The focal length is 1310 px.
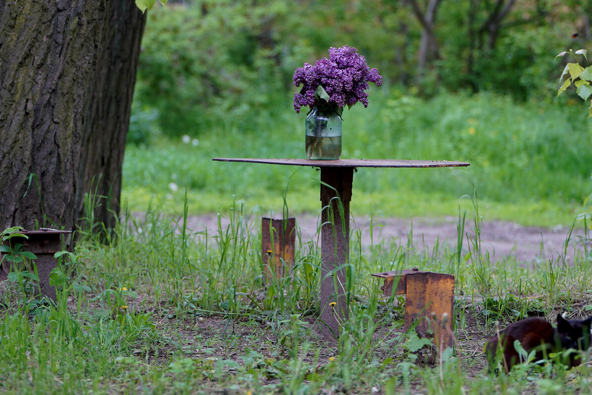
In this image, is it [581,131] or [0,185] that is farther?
[581,131]

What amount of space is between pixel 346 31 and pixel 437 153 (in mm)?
18197

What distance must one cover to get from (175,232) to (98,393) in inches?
251

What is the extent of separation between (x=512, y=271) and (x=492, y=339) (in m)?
2.39

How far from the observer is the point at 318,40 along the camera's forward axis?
34.9 metres

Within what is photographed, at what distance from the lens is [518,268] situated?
8.45 metres

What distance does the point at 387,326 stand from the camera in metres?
6.75

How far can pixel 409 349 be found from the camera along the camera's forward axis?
5416mm

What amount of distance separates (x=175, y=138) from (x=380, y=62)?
44.9 feet

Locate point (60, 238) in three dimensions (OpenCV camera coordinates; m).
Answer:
(-1.23, 0.21, 6.85)

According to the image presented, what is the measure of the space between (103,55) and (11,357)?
4109mm

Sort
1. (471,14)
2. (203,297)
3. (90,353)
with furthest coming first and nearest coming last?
(471,14) > (203,297) > (90,353)

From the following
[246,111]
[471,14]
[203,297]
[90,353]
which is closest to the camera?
[90,353]

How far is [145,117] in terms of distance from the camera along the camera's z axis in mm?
22912

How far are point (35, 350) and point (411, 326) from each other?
1585 mm

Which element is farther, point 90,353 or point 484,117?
point 484,117

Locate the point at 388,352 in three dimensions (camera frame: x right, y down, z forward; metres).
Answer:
(0.42, 0.70, 5.91)

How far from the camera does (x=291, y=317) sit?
6.11m

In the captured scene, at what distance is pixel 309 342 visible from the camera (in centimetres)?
590

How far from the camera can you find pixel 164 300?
24.4ft

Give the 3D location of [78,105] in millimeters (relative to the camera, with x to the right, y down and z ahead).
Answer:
(-1280, -543, 7749)

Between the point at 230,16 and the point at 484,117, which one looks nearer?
the point at 484,117

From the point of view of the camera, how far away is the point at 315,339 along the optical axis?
625 cm
